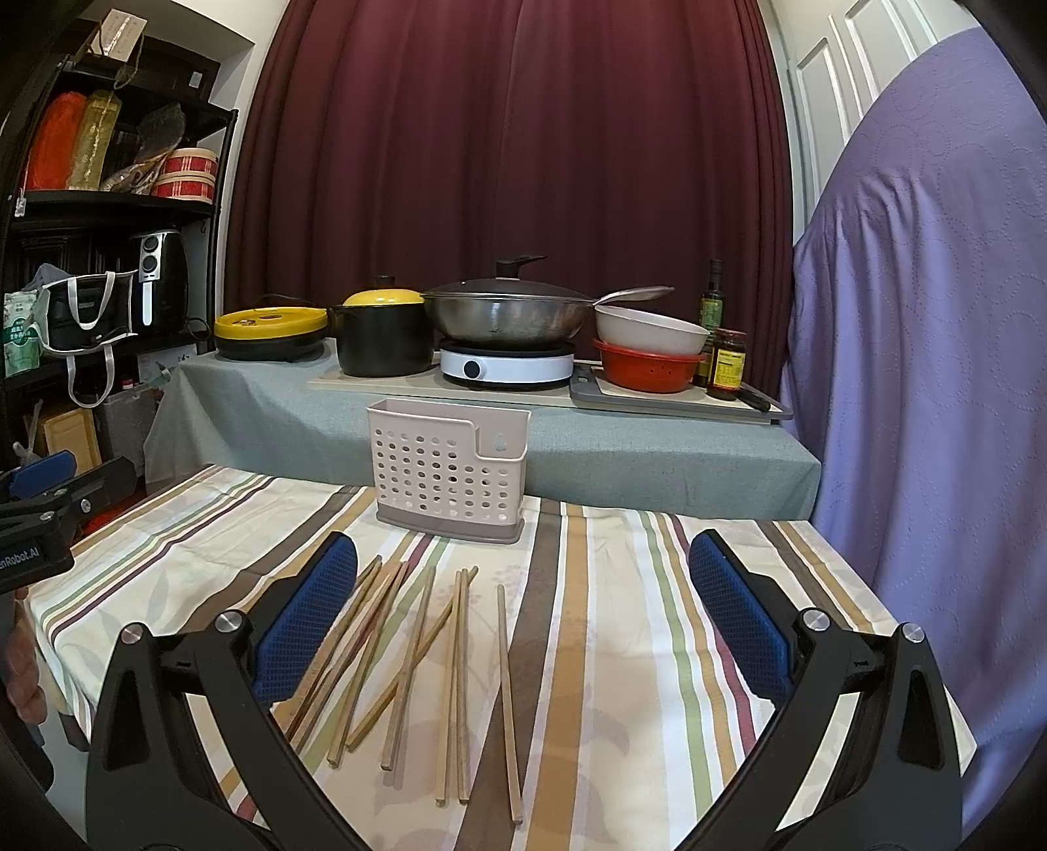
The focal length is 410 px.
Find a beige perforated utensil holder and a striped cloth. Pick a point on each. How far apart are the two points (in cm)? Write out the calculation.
Beige perforated utensil holder: at (449, 465), depth ≈ 44.0 cm
Striped cloth: at (638, 716), depth ≈ 22.9 cm
Offset across the image ≈ 23.6 cm
Depth offset = 44.0 - 22.9 = 21.1 cm
Distance = √(offset across the image² + depth offset²) = √(23.6² + 21.1²) = 31.7 cm
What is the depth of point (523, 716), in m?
0.232
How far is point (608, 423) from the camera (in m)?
0.629
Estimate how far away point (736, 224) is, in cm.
84.0
